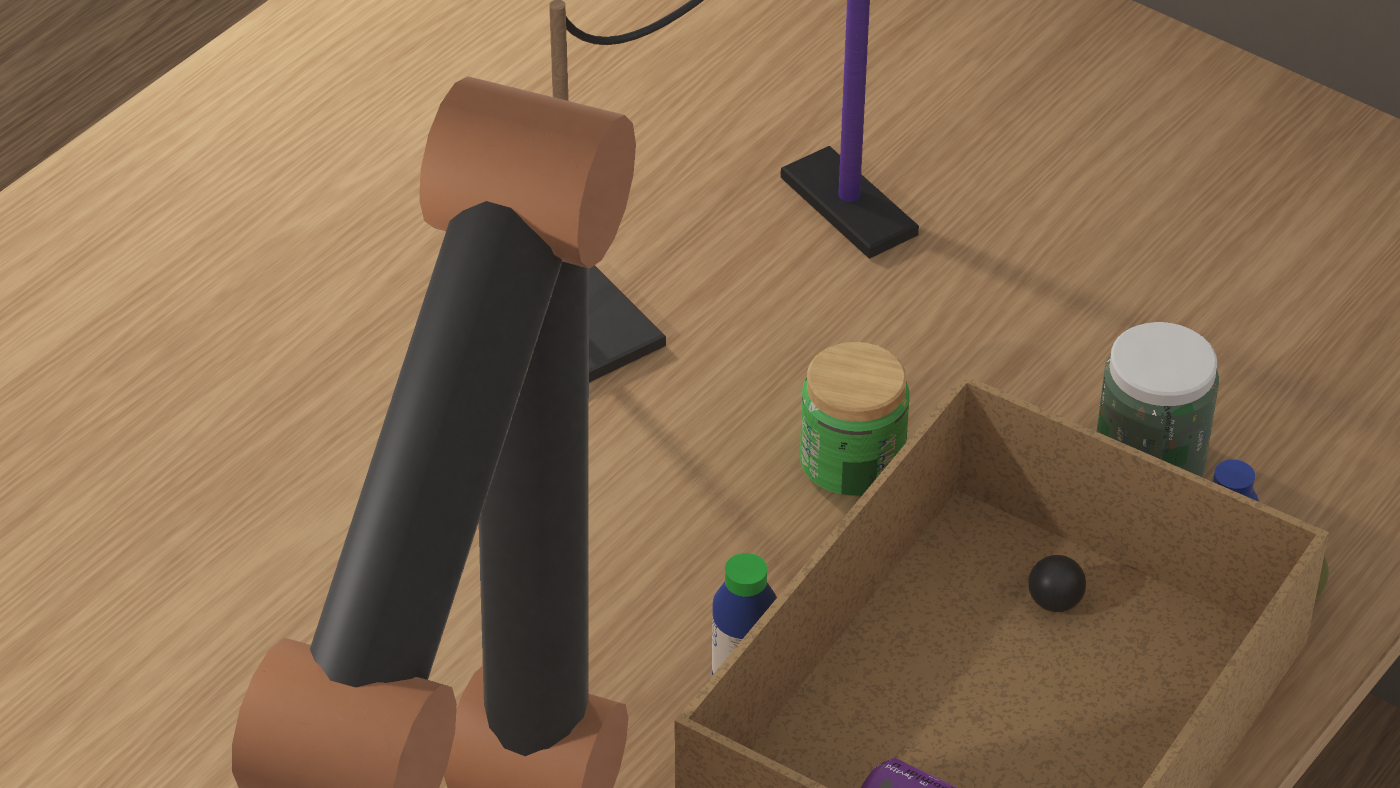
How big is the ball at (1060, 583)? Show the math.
Physical size ~ 4.2 cm
Edge pixels: (1028, 583), (1085, 583)
Apparent size = 1085 - 1028 = 57 px
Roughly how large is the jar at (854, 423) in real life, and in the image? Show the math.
Physical size ~ 11.8 cm
Edge pixels: (851, 494), (858, 342)
Apparent size = sqrt((858 - 851)**2 + (494 - 342)**2) = 152 px
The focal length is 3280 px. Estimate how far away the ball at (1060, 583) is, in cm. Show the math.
Depth = focal length * physical size / apparent size = 3280 * 4.2 / 57 = 241.7 cm
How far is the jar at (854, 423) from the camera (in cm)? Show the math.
Depth = focal length * physical size / apparent size = 3280 * 11.8 / 152 = 254.6 cm
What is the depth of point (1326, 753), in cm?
326.9
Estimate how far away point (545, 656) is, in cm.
204.9
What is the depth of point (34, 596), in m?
2.462
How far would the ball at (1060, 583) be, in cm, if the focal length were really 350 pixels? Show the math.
Depth = focal length * physical size / apparent size = 350 * 4.2 / 57 = 25.8 cm
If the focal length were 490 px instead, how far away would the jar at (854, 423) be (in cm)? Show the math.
Depth = focal length * physical size / apparent size = 490 * 11.8 / 152 = 38.0 cm
